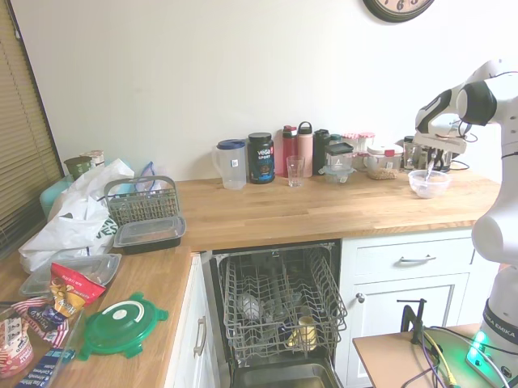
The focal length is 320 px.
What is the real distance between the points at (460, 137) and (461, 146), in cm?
5.2
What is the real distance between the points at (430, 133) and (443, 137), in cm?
13.5
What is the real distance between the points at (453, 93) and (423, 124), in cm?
17.2
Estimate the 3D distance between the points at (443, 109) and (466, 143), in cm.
33.6
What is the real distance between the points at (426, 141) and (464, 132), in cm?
20.7
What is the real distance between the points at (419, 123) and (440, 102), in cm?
14.9
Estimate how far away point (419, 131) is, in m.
1.147
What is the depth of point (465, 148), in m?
1.238
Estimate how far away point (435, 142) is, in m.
1.289
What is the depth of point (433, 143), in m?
1.296
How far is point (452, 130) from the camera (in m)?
1.106
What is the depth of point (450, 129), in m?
1.106
